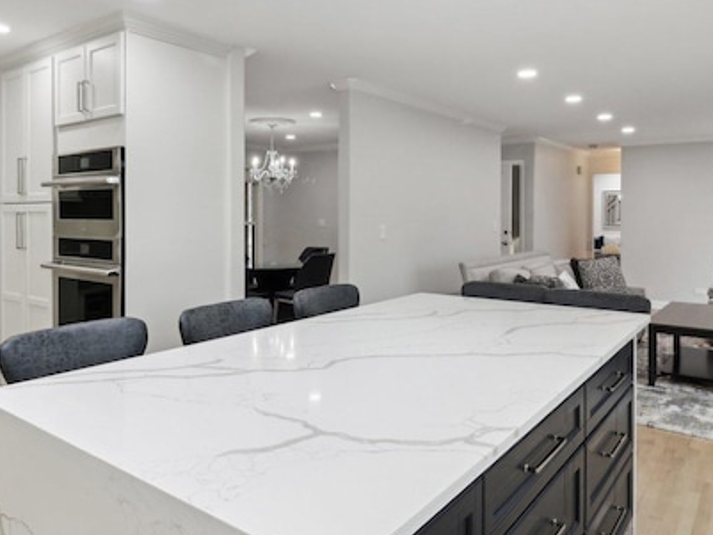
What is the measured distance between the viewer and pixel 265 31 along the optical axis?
11.1 feet

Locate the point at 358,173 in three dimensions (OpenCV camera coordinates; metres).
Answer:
(0.01, -0.78, 4.83)

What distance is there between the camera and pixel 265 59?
160 inches

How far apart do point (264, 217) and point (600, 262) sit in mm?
5654

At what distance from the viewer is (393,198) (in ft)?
17.5

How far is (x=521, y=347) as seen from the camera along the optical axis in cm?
196

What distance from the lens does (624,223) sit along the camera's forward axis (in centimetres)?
911

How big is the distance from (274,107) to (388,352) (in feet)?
15.4

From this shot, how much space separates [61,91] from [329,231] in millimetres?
6350

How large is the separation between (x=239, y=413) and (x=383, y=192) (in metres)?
4.04

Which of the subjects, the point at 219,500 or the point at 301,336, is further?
the point at 301,336

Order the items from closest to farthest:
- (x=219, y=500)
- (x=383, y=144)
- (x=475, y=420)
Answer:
(x=219, y=500) < (x=475, y=420) < (x=383, y=144)

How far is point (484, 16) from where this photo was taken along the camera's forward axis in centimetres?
319

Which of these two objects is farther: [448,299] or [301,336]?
[448,299]

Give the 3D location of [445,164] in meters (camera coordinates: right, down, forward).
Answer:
(0.92, -1.08, 6.19)

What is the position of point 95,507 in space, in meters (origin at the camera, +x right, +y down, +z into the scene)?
(-0.46, 0.42, 1.07)

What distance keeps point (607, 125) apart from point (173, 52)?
5571mm

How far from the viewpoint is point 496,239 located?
7492 mm

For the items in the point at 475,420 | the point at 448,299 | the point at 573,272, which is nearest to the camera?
the point at 475,420

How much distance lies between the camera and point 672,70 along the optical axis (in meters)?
4.42

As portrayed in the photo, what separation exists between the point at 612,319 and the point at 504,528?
1.46m

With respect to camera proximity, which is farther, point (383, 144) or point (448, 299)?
point (383, 144)

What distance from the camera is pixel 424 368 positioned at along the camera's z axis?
5.52 feet
